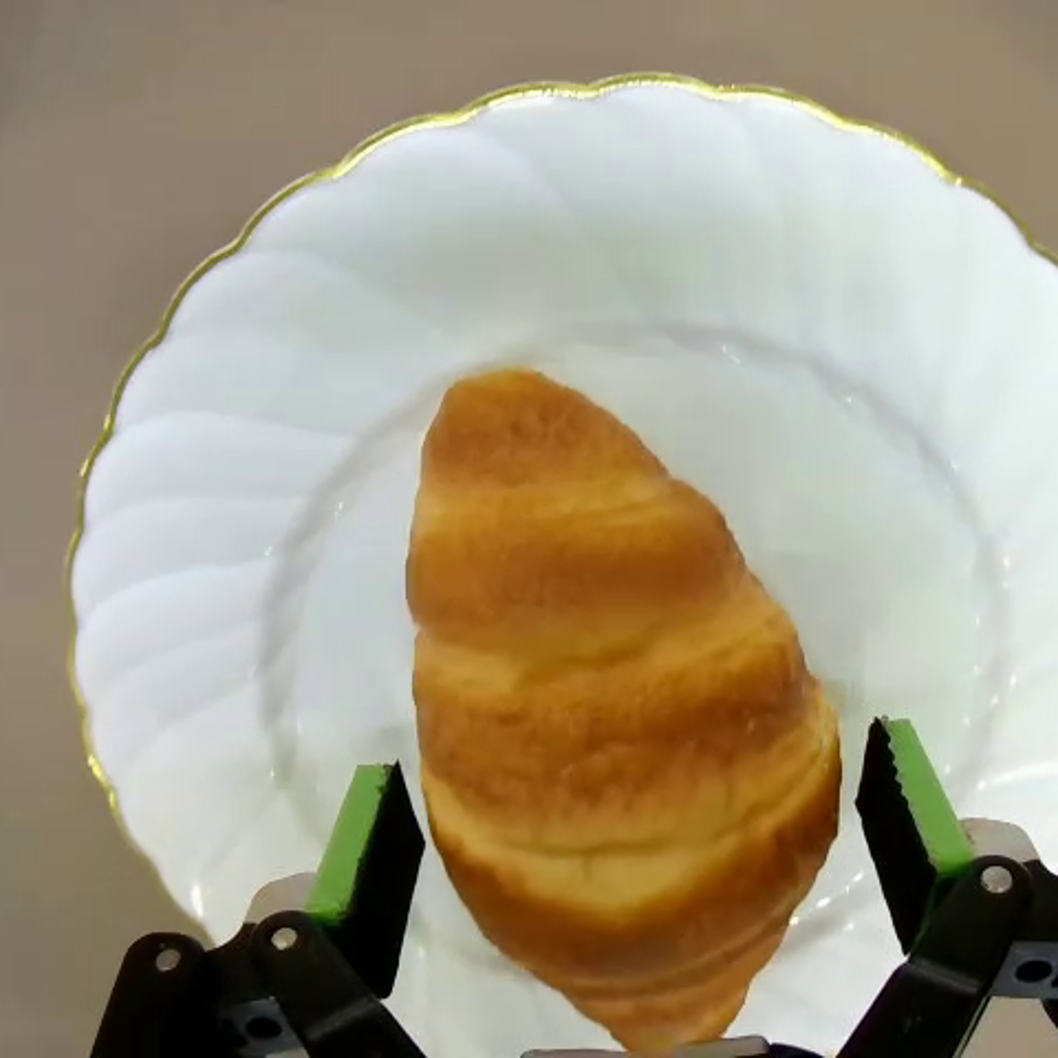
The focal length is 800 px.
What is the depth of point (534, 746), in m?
0.107
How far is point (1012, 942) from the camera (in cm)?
8.3
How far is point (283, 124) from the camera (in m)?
0.119
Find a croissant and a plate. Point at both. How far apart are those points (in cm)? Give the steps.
Croissant: at (629, 728), depth: about 10.6 cm
Plate: at (825, 329), depth: about 12.2 cm
Difference in the image plane: about 6.8 cm
Depth difference = 12.2 - 10.6 = 1.6 cm
Straight-line distance = sqrt(difference in the image plane^2 + depth difference^2) = sqrt(6.8^2 + 1.6^2) = 7.0 cm
